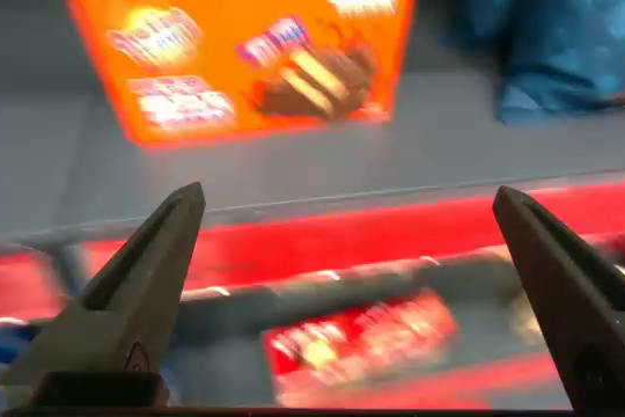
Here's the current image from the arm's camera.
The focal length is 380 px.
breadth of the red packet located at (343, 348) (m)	0.096
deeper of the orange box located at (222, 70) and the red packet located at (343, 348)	red packet
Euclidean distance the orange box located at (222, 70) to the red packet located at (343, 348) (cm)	40.5
